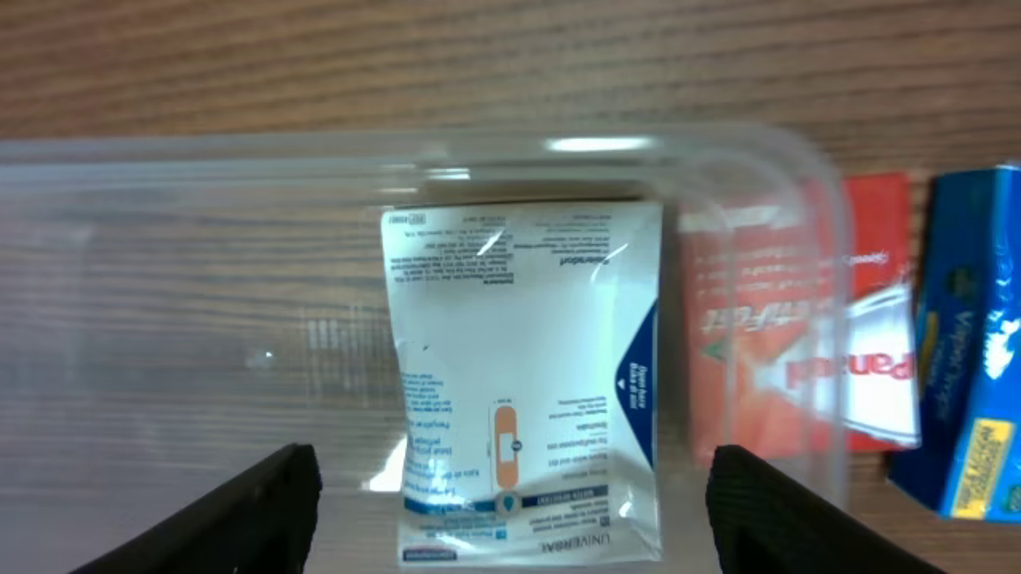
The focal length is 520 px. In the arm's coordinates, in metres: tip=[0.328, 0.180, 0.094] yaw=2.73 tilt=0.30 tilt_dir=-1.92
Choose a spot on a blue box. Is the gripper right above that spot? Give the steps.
Blue box: at (959, 472)
Spot straight below the gripper: (509, 382)
Error right in the picture ≈ 0.139 m
Error up in the picture ≈ -0.030 m
Picture right, in the arm's axes = (cos(yaw), sin(yaw)) = (cos(2.73), sin(2.73)) = (-0.916, 0.400)
Picture up, in the arm's axes = (-sin(yaw), cos(yaw)) = (-0.400, -0.916)
Move = error right · picture right + error up · picture up = 0.139 · (-0.916, 0.400) + (-0.030) · (-0.400, -0.916) = (-0.115, 0.083) m
Target = tip + move = (0.328, 0.180) + (-0.115, 0.083) = (0.213, 0.263) m
Length of the move = √((-0.115)² + 0.083²) = 0.142 m
Lined up (within 0.02 m)? 0.142 ≥ 0.02, so no
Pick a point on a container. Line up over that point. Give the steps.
Container: at (197, 343)
Spot straight below the gripper: (509, 382)
Error right in the picture ≈ -0.123 m
Error up in the picture ≈ -0.003 m
Picture right, in the arm's axes = (cos(yaw), sin(yaw)) = (cos(2.73), sin(2.73)) = (-0.916, 0.400)
Picture up, in the arm's axes = (-sin(yaw), cos(yaw)) = (-0.400, -0.916)
Move = error right · picture right + error up · picture up = -0.123 · (-0.916, 0.400) + (-0.003) · (-0.400, -0.916) = (0.114, -0.046) m
Target = tip + move = (0.328, 0.180) + (0.114, -0.046) = (0.442, 0.134) m
Length of the move = √(0.114² + (-0.046)²) = 0.123 m
Lined up before moving (within 0.02 m)? 0.123 ≥ 0.02, so no
